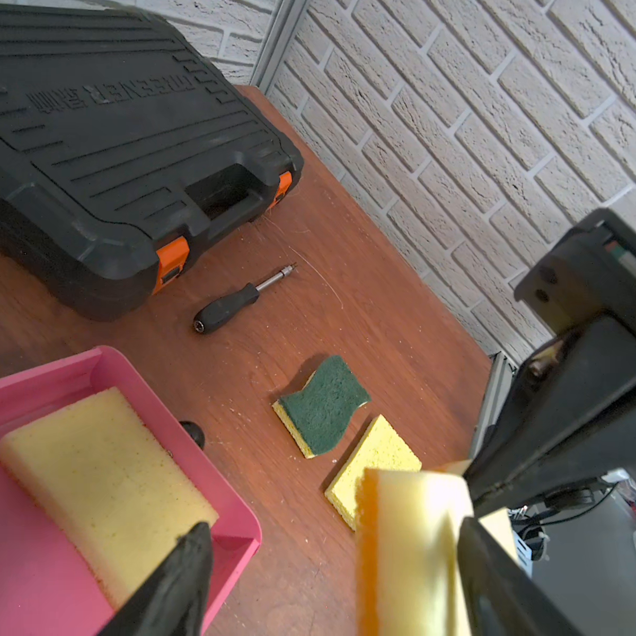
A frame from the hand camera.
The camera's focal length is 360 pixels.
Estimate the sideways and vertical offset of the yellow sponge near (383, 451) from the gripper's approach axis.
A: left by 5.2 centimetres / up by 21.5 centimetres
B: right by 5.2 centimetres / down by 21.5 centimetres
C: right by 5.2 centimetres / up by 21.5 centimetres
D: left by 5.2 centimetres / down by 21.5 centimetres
B
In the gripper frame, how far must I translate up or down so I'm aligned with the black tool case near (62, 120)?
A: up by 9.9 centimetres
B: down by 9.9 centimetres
A
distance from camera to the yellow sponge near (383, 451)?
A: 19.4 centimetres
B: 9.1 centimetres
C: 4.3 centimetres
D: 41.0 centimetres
D
